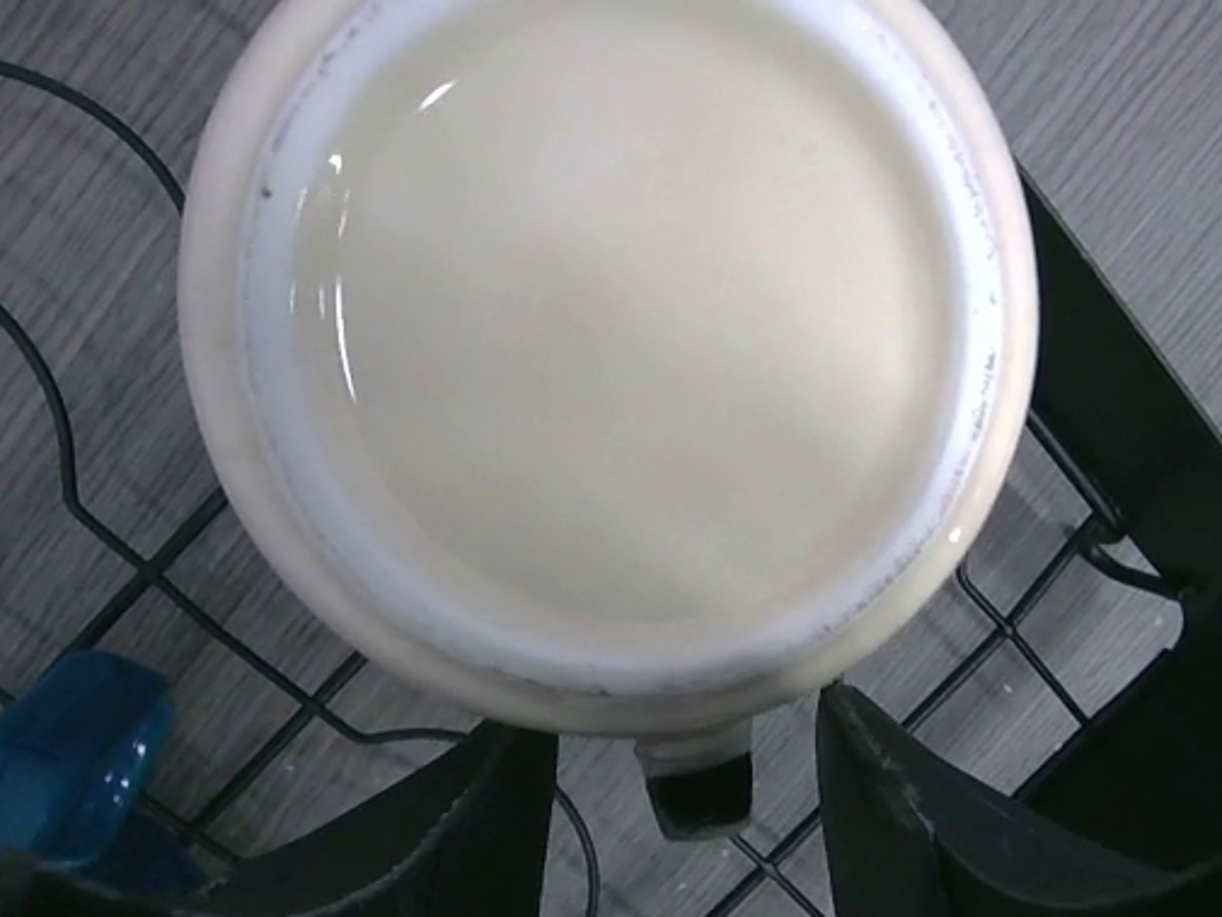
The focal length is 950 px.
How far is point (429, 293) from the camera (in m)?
0.09
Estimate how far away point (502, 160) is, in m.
0.09
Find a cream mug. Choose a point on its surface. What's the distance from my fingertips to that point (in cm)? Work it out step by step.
Where the fingertips would meet: pixel (694, 702), depth ≈ 14.9 cm
Cream mug: pixel (608, 320), depth ≈ 9.1 cm
Ahead = object depth - fingertip depth = 9.1 - 14.9 = -5.8 cm
Right of the fingertips ≈ -0.7 cm
Down from the fingertips ≈ -4.4 cm
Distance = sqrt(ahead^2 + right^2 + down^2) = sqrt((-5.8)^2 + (-0.7)^2 + (-4.4)^2) = 7.3 cm
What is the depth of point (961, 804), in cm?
9.4
